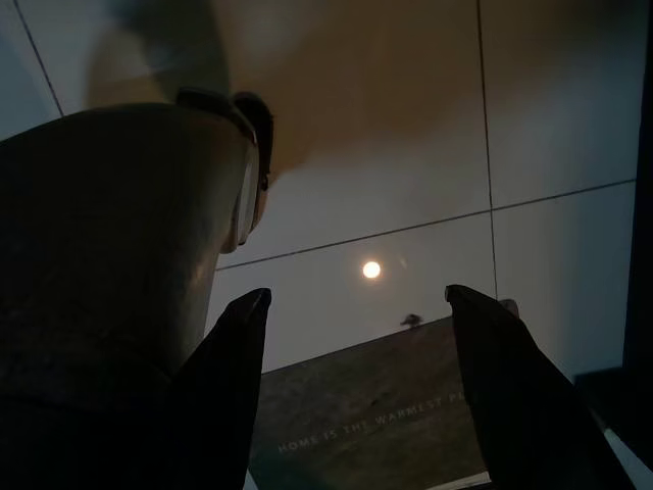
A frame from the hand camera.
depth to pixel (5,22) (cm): 49.8
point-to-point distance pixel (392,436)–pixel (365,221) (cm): 42.9
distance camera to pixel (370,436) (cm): 76.2
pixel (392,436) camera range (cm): 76.5
